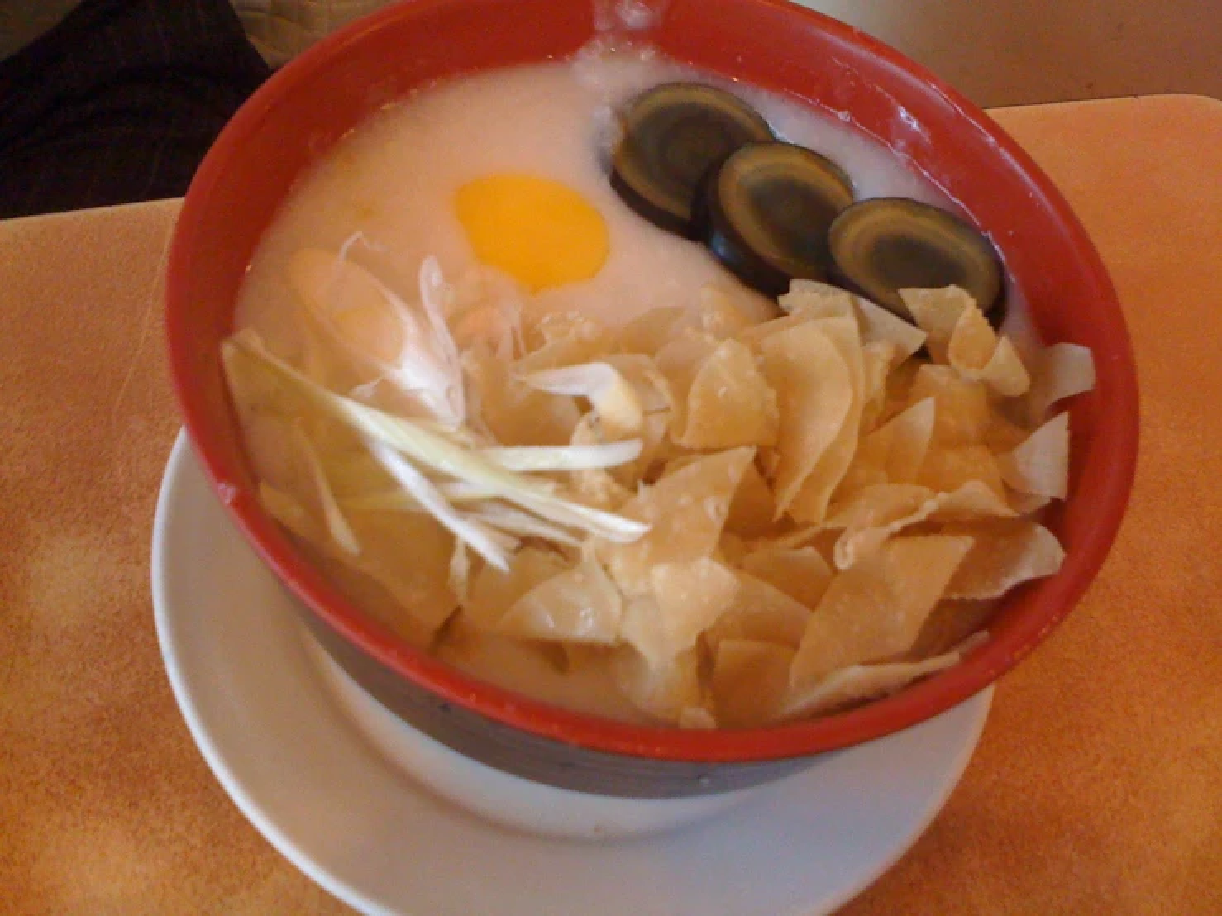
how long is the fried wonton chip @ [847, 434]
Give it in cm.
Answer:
Estimated 4.1 centimeters.
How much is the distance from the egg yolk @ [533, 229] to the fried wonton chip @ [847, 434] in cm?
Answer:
Around 10.3 centimeters, point to point.
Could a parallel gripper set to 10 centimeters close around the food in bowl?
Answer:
No
